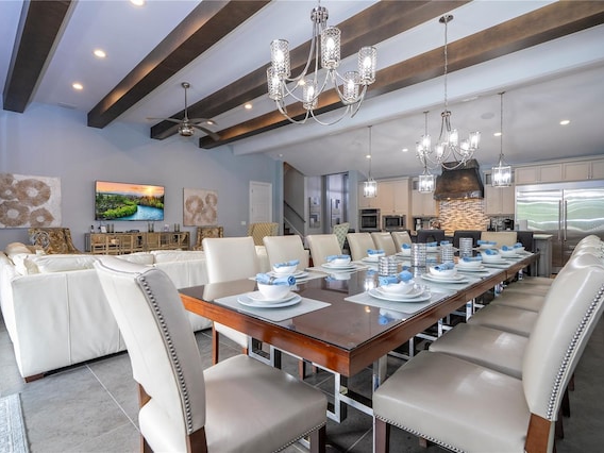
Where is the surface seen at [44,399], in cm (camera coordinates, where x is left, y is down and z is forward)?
(157, 105, 178)

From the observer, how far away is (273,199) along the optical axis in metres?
9.41

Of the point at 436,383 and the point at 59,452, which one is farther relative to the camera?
the point at 59,452

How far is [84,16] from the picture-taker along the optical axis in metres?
3.06

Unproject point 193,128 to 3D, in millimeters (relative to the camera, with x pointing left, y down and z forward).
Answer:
(1758, -1576, 4823)

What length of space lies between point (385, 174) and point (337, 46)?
733cm

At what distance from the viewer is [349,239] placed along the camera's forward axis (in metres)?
3.23

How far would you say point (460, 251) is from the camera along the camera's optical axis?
9.02 ft

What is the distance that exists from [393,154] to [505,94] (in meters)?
2.97

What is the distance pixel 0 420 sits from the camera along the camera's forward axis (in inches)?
61.4

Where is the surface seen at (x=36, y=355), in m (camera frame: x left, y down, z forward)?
(1.79, 0.87, 1.98)

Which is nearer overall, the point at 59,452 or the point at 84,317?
the point at 59,452

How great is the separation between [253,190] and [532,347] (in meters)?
8.21

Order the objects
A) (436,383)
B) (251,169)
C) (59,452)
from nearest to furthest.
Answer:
(436,383) < (59,452) < (251,169)

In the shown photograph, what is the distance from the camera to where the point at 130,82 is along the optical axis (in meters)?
4.23

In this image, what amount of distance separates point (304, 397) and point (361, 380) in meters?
1.17

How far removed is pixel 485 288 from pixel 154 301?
1.77 meters

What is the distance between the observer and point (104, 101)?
16.7ft

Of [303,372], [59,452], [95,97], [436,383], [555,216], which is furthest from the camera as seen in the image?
[555,216]

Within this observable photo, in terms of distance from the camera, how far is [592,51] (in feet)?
11.4

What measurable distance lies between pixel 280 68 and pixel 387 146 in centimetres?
579

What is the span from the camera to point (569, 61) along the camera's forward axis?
11.8 feet

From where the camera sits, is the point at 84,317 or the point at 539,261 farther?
the point at 539,261
